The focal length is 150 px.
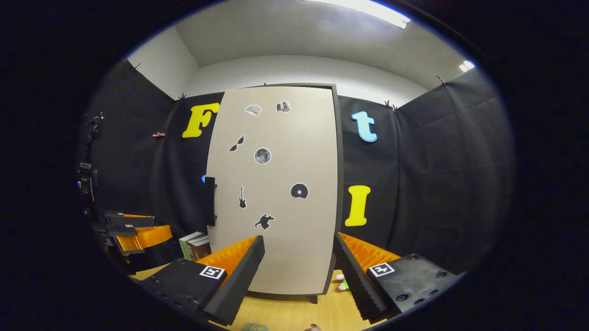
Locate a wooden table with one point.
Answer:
[285, 312]

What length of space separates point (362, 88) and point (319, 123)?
1077mm

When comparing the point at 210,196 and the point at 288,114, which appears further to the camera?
the point at 288,114

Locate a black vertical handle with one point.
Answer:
(210, 201)

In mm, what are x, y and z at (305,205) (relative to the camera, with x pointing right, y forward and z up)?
(24, 359, -103)

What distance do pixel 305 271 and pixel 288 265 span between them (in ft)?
0.17

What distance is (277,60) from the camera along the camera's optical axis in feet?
3.40

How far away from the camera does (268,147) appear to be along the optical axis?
38.3 centimetres

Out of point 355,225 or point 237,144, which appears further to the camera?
point 355,225

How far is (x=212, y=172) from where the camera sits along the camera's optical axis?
1.213ft

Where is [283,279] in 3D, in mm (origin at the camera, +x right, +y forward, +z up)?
(-36, 313, -365)

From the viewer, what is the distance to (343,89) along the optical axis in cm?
102.7

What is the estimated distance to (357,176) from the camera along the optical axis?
2.901ft

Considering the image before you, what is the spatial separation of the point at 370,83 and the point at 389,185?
1.06 metres

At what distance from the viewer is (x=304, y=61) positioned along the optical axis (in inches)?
41.61

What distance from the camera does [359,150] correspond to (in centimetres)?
91.3

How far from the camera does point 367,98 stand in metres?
1.02

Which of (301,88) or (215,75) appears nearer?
(301,88)

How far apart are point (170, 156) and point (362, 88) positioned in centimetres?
169.7
